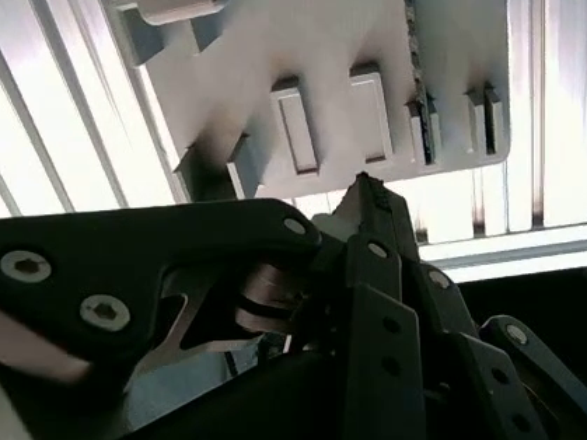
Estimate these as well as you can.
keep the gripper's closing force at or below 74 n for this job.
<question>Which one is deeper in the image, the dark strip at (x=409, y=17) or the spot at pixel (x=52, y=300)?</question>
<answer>dark strip at (x=409, y=17)</answer>
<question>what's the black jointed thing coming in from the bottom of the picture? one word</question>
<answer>gripper</answer>
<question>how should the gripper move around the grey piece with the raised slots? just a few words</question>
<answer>slowly, without knocking the raised parts</answer>
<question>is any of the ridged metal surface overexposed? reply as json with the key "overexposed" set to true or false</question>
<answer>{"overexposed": true}</answer>
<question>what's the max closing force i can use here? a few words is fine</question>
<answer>74 n at most</answer>
